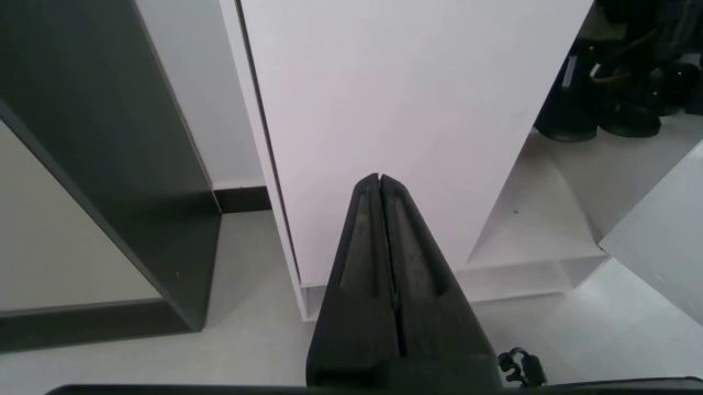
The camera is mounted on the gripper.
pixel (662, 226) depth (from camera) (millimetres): 370
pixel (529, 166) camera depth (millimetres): 527
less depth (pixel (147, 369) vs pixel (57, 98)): pixel (57, 98)
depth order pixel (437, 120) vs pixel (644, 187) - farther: pixel (644, 187)
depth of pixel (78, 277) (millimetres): 338
